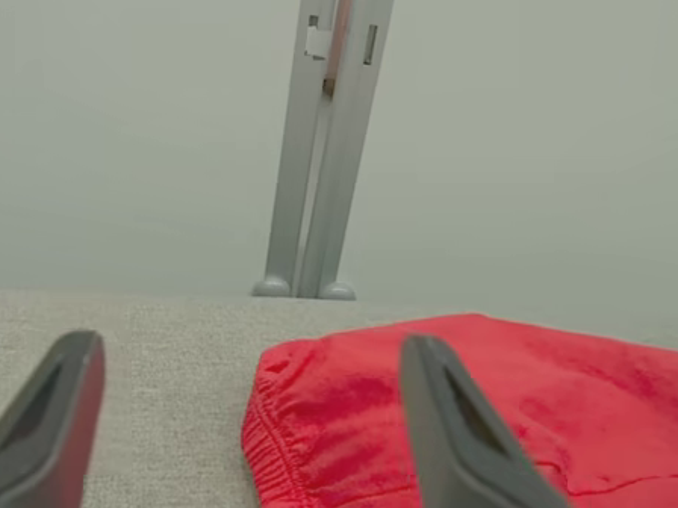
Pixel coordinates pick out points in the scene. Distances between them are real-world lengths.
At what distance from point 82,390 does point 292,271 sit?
0.711m

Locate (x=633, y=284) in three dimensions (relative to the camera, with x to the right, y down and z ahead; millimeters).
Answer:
(330, 38, 898)

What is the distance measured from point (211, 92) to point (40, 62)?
158 millimetres

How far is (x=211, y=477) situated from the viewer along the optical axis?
28.8 cm

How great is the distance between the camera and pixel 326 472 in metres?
0.266

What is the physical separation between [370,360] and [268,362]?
57 millimetres

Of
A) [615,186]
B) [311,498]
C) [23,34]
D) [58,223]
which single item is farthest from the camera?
[615,186]

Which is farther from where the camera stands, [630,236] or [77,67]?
[630,236]

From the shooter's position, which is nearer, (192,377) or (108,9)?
(192,377)

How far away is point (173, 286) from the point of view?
2.537 feet

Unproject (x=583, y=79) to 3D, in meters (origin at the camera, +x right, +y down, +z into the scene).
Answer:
(0.234, -0.168, 0.779)

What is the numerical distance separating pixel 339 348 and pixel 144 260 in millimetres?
501

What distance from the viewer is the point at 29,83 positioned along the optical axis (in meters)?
0.658

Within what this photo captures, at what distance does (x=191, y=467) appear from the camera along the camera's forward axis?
0.956 ft

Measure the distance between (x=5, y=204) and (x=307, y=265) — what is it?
31.7 cm

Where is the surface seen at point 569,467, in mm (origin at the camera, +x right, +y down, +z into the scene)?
(88, 83, 293)

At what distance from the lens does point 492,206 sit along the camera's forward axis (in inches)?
32.11

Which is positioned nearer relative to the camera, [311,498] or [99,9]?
[311,498]

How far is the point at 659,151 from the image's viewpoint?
832 mm

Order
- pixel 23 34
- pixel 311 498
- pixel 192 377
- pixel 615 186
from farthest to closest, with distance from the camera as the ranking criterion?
pixel 615 186 > pixel 23 34 > pixel 192 377 > pixel 311 498

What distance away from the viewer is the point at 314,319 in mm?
447

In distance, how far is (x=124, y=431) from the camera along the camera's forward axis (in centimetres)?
30.3

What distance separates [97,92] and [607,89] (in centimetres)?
49.7
